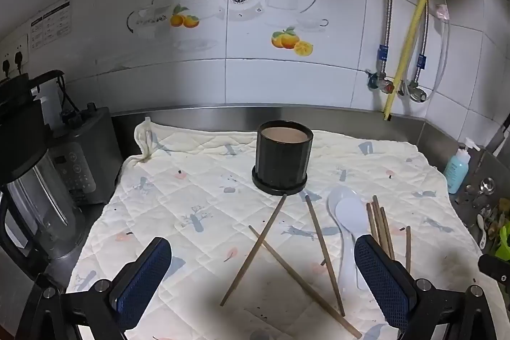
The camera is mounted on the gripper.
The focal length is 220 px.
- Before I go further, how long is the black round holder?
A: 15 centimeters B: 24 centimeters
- A
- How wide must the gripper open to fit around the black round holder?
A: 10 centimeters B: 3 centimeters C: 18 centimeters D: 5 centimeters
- A
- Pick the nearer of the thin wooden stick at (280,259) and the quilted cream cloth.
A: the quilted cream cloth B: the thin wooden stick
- B
